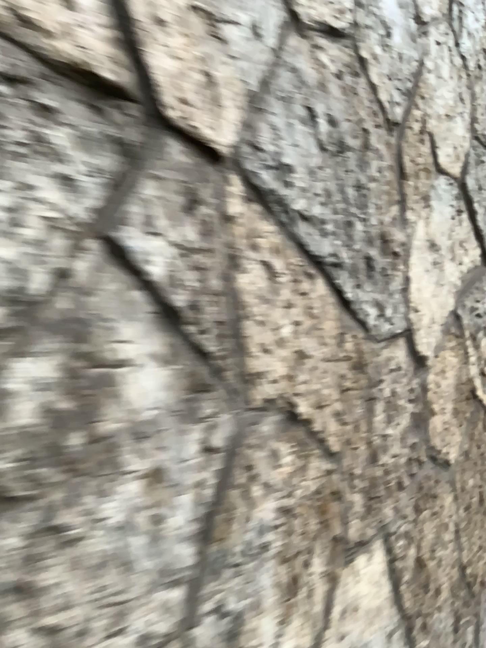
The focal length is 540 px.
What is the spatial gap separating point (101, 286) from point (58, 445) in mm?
174

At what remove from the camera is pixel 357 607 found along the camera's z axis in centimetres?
96

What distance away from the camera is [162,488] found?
635 mm

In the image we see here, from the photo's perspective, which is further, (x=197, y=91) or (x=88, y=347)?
(x=197, y=91)

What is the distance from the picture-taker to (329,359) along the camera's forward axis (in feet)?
2.96

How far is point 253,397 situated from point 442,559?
0.80 m

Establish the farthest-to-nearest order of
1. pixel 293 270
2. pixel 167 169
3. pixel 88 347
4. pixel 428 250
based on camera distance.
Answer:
pixel 428 250
pixel 293 270
pixel 167 169
pixel 88 347

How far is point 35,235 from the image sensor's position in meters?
0.54

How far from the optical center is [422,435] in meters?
1.18

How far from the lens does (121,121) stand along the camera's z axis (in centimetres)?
62

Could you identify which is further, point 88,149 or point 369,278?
point 369,278

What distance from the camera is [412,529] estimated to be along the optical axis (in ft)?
3.70

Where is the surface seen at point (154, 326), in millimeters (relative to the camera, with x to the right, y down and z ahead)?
(-104, 11, 643)

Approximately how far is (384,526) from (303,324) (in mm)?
465

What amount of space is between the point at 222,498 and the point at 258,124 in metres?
0.53

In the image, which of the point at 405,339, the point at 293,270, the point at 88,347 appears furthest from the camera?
the point at 405,339

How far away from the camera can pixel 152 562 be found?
0.62 meters

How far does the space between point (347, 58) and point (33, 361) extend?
81cm

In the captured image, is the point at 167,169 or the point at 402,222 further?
the point at 402,222

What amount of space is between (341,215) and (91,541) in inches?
25.7

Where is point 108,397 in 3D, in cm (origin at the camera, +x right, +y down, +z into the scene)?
(-15, 9, 59)

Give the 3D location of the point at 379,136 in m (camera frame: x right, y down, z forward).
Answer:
(0.27, -0.36, 1.08)

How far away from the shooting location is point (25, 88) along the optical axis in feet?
1.78
